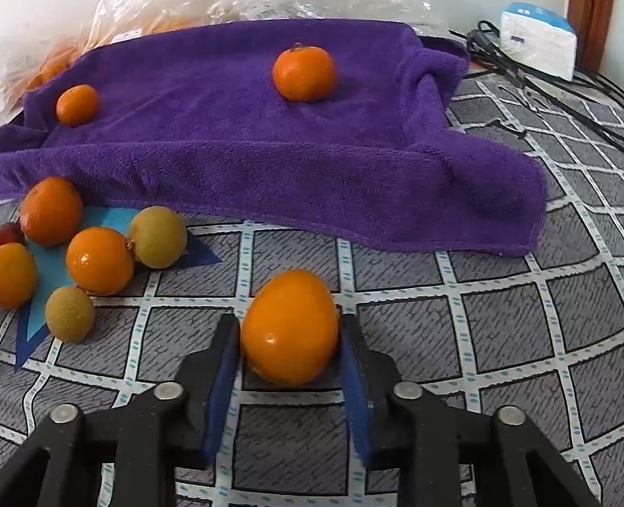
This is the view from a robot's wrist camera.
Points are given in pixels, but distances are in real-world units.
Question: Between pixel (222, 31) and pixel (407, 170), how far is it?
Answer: 0.252 m

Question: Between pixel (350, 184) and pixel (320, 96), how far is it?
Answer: 0.106 m

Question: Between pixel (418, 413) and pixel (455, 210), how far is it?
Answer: 0.090 m

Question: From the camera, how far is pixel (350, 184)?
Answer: 0.137 m

